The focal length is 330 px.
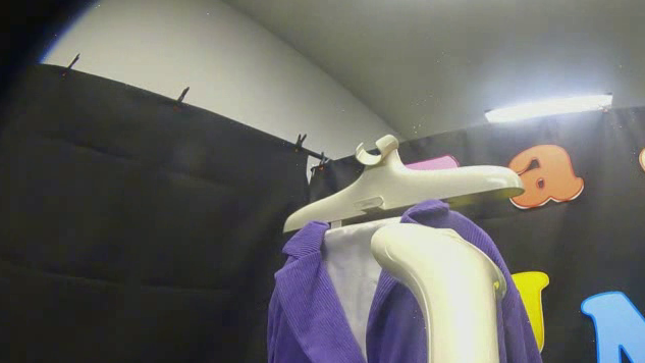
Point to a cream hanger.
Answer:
[399,187]

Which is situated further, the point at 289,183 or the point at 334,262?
the point at 289,183

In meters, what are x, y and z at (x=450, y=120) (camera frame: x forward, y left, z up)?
(3.163, -1.214, 0.738)

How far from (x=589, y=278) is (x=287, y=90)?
2.09 meters

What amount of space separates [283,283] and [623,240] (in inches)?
32.12

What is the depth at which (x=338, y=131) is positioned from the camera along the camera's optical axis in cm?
250.7

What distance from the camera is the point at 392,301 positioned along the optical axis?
12.97 inches

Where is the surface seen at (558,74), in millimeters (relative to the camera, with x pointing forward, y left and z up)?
(2180, -1765, 1173)

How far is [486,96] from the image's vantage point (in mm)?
2704

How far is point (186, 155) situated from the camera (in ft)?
3.50

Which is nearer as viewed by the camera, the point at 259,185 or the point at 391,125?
the point at 259,185

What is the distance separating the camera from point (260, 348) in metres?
0.88

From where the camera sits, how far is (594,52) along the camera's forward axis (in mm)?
1801

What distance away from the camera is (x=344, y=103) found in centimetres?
275.9

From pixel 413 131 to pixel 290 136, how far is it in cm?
179.4

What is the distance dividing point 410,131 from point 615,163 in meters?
2.77

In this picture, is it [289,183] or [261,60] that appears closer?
[289,183]

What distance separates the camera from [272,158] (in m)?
1.38
